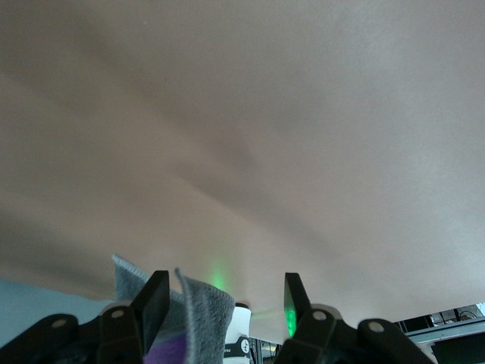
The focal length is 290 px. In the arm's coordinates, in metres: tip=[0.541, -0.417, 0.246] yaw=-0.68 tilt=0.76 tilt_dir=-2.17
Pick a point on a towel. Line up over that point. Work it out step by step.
Towel: at (204, 311)
Spot straight below the gripper: (217, 74)
Gap right in the image: about -0.014 m
Gap up in the image: about -0.021 m
Image right, in the arm's axes = (cos(yaw), sin(yaw)) = (cos(-0.68), sin(-0.68)) = (0.778, -0.629)
Image up, in the arm's axes = (-sin(yaw), cos(yaw)) = (0.629, 0.778)
Move = gap right * image right + gap up * image up = -0.014 * (0.778, -0.629) + (-0.021) * (0.629, 0.778) = (-0.024, -0.008) m
New position = tip + move = (0.541, -0.417) + (-0.024, -0.008) = (0.517, -0.425) m
Length of the move = sqrt((-0.024)^2 + (-0.008)^2) = 0.025 m
Lined up already (within 0.02 m)? 0.025 >= 0.02, so no
